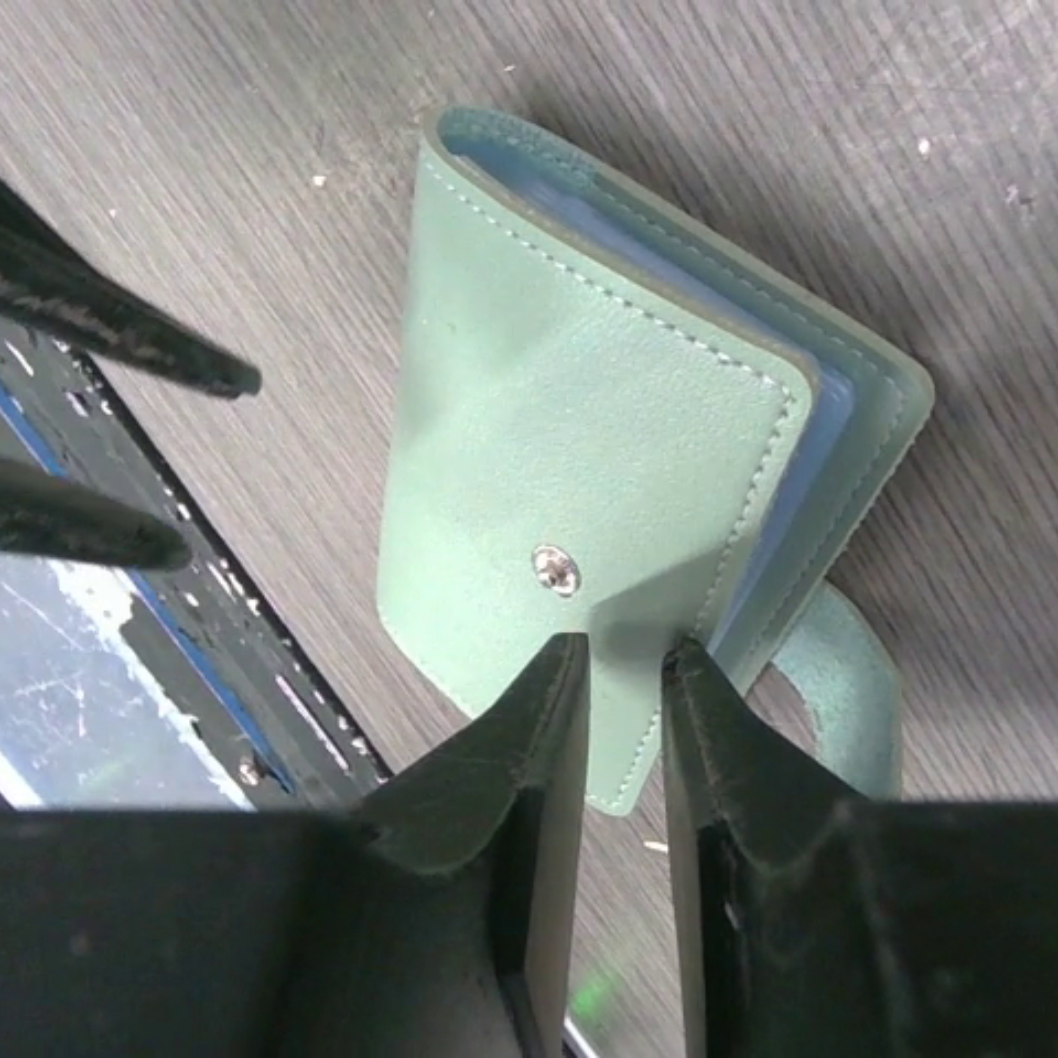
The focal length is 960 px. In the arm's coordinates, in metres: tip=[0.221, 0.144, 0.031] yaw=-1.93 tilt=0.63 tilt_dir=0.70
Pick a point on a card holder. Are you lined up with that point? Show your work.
Card holder: at (660, 419)
Going straight down, the gripper lands at: (620, 655)
Error right in the picture: about 0.007 m
Error up in the picture: about 0.043 m
Picture right, in the arm's axes = (cos(yaw), sin(yaw)) = (cos(-1.93), sin(-1.93)) = (-0.352, -0.936)
Picture up, in the arm's axes = (-sin(yaw), cos(yaw)) = (0.936, -0.352)
Move = error right * picture right + error up * picture up = 0.007 * (-0.352, -0.936) + 0.043 * (0.936, -0.352) = (0.038, -0.022) m
Target = tip + move = (0.221, 0.144) + (0.038, -0.022) = (0.259, 0.122) m
Length of the move = sqrt(0.038^2 + (-0.022)^2) = 0.044 m
Lined up (within 0.02 m)? 0.044 >= 0.02, so no
